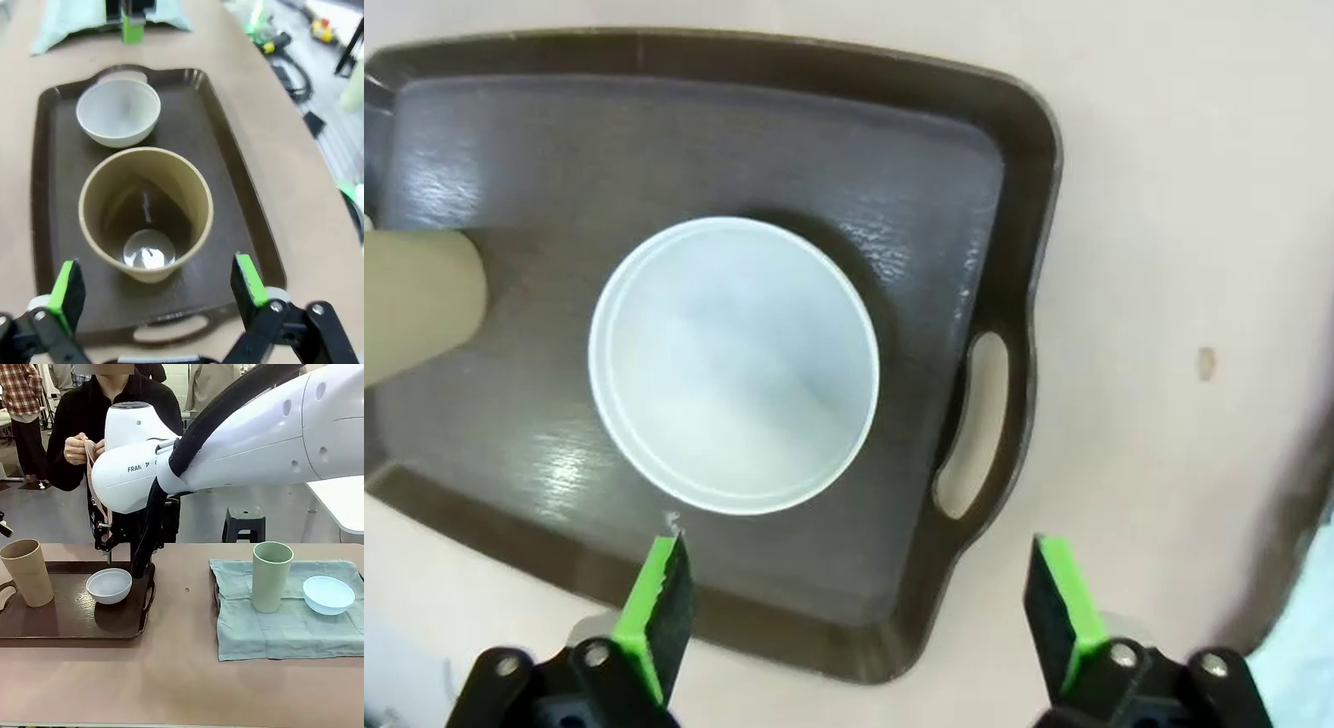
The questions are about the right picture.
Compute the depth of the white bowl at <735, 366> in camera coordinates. Around 265 millimetres.
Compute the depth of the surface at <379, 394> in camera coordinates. Around 330 millimetres.
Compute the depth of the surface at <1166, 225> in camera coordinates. Around 241 millimetres.
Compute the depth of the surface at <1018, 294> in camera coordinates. Around 236 millimetres.
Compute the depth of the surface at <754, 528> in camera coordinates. Around 302 millimetres.
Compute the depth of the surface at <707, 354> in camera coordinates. Around 262 millimetres.
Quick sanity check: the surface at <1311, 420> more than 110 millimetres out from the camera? Yes.
